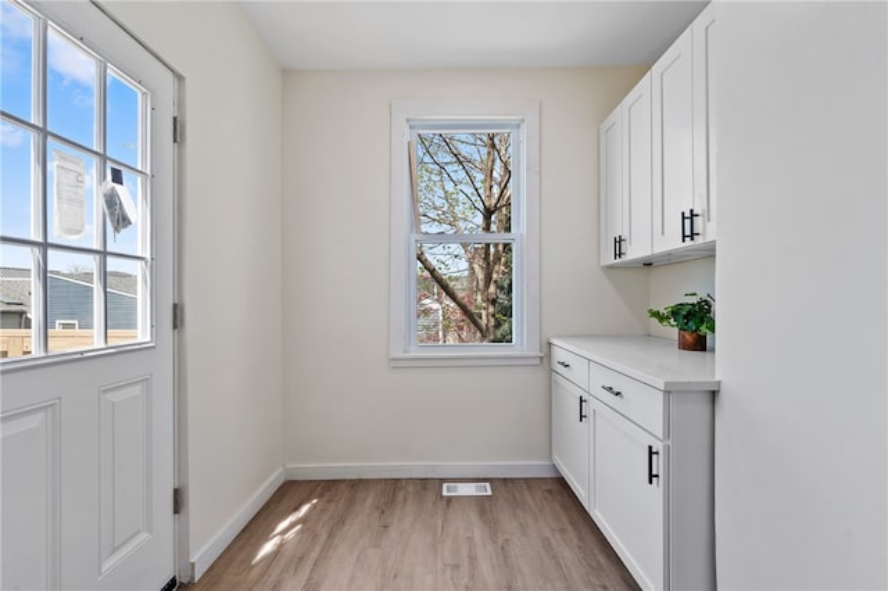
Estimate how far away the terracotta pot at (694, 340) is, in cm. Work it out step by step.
Endpoints: (677, 339), (706, 342)
Actual size ≈ 13.9 cm
Apparent size = sqrt((706 - 677)^2 + (342 - 339)^2) = 29 px
Focal length ≈ 470 px
Distance = focal length * actual size / apparent size = 470 * 13.9 / 29 = 225.3 cm
